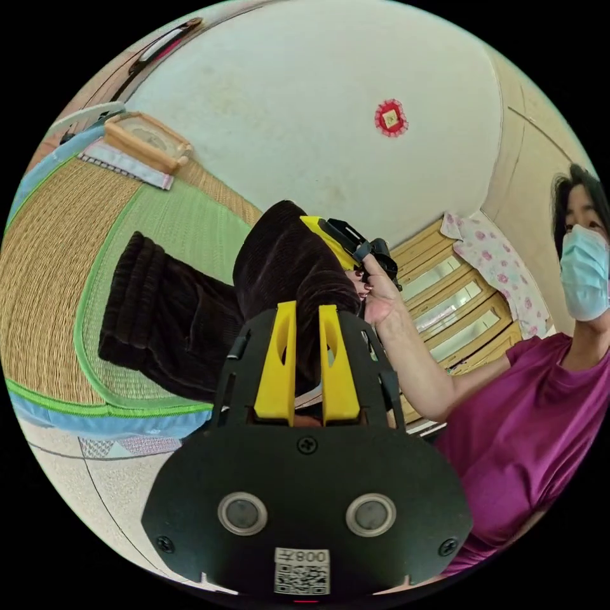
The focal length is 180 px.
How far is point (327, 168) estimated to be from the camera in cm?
105.1

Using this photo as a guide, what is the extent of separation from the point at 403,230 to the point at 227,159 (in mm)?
2124

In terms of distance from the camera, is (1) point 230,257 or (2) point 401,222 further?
(2) point 401,222

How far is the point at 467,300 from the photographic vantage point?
1695 millimetres

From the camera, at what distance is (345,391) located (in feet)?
0.230

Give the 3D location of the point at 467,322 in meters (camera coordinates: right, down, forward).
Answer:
(1.969, 0.140, 1.677)

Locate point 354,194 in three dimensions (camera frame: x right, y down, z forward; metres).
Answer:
(0.407, -1.017, 1.343)

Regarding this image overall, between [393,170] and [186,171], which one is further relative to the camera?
[393,170]

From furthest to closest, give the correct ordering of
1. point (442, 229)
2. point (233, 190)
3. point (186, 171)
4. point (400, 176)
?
point (442, 229), point (400, 176), point (233, 190), point (186, 171)

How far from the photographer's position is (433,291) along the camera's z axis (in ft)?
6.442

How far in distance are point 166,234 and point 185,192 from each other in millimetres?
316

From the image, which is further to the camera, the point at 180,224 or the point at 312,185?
the point at 312,185

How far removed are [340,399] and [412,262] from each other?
256.7 centimetres

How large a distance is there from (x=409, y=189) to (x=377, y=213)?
1.449 ft

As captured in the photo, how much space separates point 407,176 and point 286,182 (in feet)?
3.781

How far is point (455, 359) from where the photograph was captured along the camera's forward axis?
1669mm

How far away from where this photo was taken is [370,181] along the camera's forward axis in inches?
48.68

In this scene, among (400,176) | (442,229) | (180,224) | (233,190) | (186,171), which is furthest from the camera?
(442,229)

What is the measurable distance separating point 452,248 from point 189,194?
269.4 centimetres

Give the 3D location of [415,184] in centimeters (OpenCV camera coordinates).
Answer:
(108.3, -127.2, 133.6)

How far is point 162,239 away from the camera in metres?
0.395

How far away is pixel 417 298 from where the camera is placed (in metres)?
2.075

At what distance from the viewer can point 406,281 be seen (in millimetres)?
2137
